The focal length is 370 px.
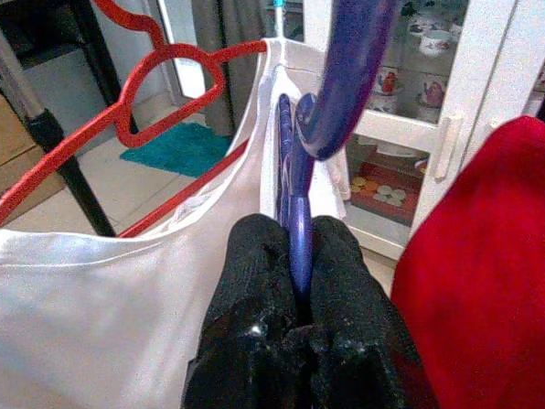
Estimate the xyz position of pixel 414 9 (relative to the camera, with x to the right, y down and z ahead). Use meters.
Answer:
(0.258, -0.354, 0.658)

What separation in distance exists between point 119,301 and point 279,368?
0.525 feet

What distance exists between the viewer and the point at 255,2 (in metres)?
1.049

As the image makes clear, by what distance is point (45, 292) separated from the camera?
16.9cm

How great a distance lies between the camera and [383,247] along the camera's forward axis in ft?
3.323

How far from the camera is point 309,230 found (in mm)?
82

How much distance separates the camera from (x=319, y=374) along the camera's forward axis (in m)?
0.059

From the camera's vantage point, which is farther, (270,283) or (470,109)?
(470,109)

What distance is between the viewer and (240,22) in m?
1.084

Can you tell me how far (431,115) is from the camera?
2.461ft

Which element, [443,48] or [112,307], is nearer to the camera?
[112,307]

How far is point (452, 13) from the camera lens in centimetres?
61.2

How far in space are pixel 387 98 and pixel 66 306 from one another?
2.527 feet

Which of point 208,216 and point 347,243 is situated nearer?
point 347,243

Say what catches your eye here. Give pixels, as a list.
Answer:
- stiff blue hanger [339, 72]

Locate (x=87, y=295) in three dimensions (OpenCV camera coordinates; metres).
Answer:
(-0.093, 0.046, 0.183)

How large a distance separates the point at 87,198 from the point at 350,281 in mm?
478

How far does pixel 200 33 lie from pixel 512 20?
903mm
